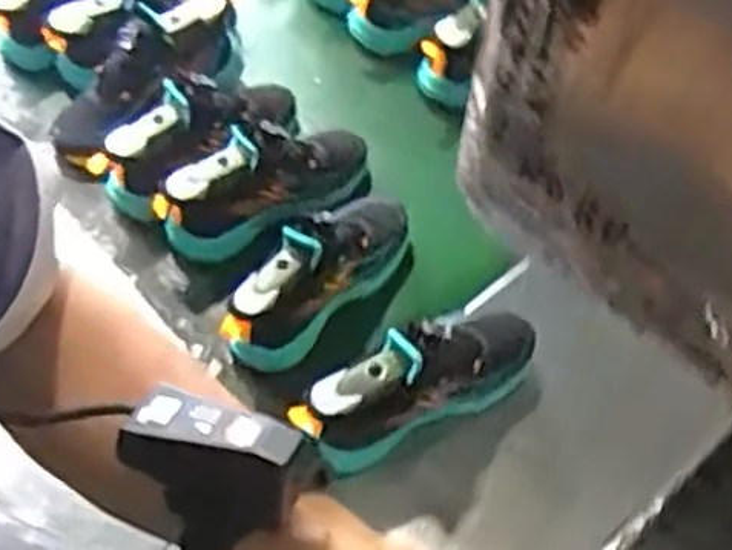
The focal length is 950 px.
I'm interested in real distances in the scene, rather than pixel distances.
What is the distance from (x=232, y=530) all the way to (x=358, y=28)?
870 mm

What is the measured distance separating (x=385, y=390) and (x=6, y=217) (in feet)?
1.420

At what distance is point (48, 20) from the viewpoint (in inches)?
40.30

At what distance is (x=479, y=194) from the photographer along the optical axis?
45.6 centimetres

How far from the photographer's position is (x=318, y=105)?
1121 millimetres

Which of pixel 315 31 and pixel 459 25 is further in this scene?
pixel 315 31

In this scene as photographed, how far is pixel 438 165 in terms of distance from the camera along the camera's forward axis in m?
1.067

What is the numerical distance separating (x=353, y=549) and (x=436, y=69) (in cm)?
78.9

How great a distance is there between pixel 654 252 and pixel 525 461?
53.1 centimetres

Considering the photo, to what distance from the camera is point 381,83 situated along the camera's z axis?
3.735 feet

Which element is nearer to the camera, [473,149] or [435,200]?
[473,149]

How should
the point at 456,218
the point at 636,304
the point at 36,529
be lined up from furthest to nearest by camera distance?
the point at 456,218
the point at 36,529
the point at 636,304

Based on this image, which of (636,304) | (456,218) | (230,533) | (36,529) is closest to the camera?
(230,533)

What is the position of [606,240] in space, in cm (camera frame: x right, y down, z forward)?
(10.1, -1.4, 39.5)

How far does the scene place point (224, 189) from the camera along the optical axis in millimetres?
950

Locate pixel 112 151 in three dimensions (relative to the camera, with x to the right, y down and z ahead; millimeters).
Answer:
(-248, -121, 932)

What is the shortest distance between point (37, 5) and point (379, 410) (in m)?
0.596

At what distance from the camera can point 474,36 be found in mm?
1061

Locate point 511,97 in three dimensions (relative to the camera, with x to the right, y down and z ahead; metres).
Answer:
(0.061, -0.075, 0.399)

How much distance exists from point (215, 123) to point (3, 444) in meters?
0.376

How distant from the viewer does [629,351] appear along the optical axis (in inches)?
36.15

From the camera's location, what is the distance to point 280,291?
87.5 centimetres
